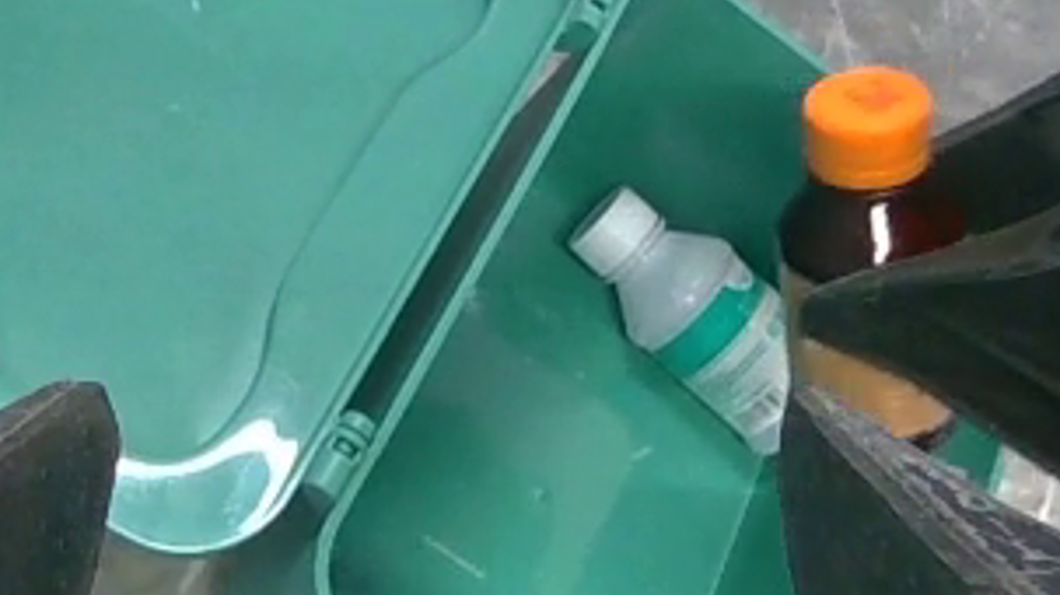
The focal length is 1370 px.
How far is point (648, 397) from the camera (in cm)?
47.4
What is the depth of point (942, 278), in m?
0.291
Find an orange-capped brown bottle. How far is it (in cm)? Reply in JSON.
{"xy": [862, 215], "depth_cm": 31.5}
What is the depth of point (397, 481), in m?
0.426
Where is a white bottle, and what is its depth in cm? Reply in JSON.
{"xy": [704, 320], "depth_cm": 44.7}
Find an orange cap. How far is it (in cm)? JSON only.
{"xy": [869, 117], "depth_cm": 30.7}
